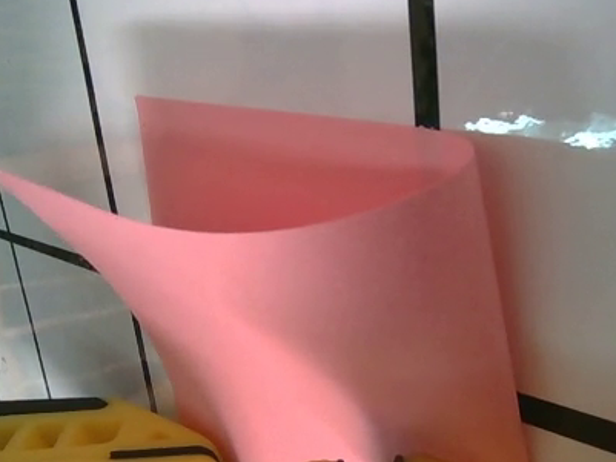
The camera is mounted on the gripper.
Looking at this photo, what's the depth of pixel (69, 409)?
154 mm
For this image, is the camera closer to pixel (292, 135) or not, when compared with pixel (519, 122)? Reply YES or NO.
NO
Checking: how far is pixel (398, 367) from my camera right now?
83 mm
